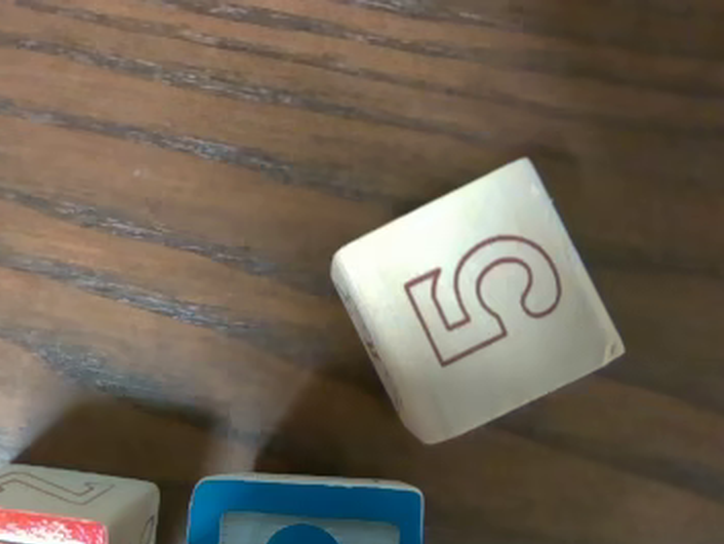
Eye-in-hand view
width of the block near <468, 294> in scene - 3 cm.
